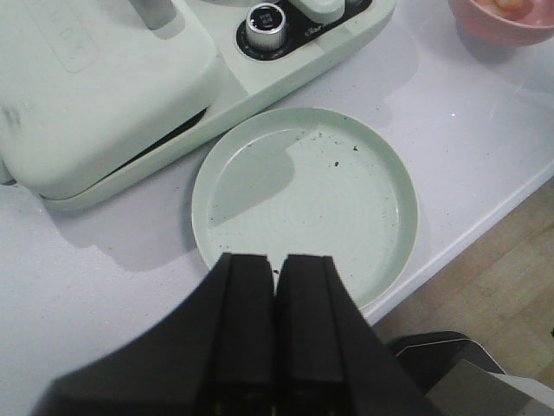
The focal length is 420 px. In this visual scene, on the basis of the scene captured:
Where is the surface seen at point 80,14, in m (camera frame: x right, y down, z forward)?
(-0.138, -0.122, 0.299)

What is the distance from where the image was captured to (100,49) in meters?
0.291

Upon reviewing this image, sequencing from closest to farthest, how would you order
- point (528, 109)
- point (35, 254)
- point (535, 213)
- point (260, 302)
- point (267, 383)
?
1. point (267, 383)
2. point (260, 302)
3. point (35, 254)
4. point (528, 109)
5. point (535, 213)

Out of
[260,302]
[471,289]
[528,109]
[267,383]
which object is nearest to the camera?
[267,383]

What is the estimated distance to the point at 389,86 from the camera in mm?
415

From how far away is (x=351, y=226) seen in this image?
1.165 ft

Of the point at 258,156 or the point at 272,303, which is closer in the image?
the point at 272,303

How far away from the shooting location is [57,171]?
0.911 ft

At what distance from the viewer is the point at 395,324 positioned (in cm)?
105.8

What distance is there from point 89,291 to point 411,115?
1.051 ft

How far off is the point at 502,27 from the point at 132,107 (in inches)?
12.72

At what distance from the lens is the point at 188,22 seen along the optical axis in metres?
0.291

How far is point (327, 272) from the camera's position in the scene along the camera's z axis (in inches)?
4.15

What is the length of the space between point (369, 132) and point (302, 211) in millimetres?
92

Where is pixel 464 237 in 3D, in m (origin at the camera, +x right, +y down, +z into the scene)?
(0.157, 0.040, 0.359)

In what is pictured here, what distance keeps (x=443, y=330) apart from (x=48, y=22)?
1.048 meters

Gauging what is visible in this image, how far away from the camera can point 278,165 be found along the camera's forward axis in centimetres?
37.5

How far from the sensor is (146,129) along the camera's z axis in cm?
29.0

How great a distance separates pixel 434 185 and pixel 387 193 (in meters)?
0.045

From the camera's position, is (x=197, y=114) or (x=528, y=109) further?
(x=528, y=109)

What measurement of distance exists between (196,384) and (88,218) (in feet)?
1.087

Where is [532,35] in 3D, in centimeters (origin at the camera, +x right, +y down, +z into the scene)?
(22.6, -13.5, 37.8)

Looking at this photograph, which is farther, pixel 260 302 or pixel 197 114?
pixel 197 114
